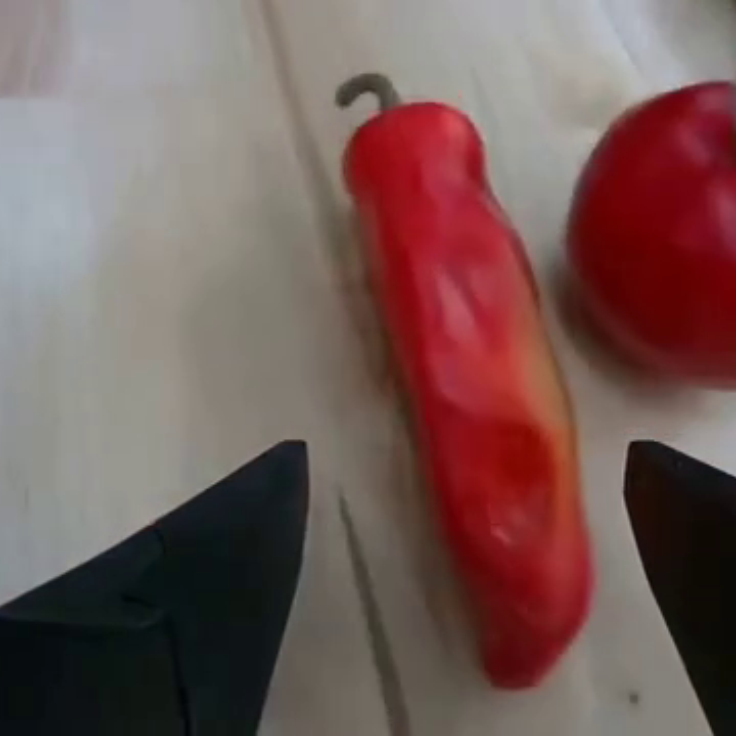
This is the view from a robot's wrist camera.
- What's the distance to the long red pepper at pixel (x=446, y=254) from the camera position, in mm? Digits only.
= 132
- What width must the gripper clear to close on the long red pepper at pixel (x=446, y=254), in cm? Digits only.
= 2.9
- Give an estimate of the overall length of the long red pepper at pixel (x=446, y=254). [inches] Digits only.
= 4.5
